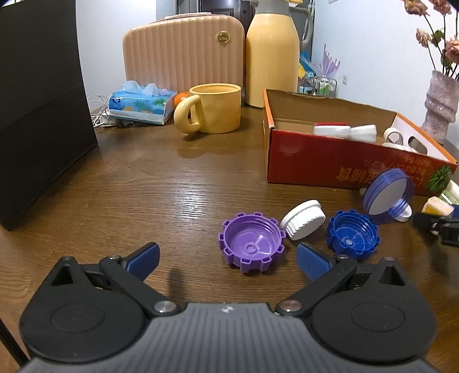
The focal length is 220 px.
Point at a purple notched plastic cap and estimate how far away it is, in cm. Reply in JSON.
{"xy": [249, 240], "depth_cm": 18.3}
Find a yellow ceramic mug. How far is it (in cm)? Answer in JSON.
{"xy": [214, 104], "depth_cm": 34.1}
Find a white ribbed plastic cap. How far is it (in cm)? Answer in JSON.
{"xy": [306, 217], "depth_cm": 16.7}
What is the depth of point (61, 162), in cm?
28.3
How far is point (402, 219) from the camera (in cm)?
19.7
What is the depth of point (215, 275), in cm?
16.5
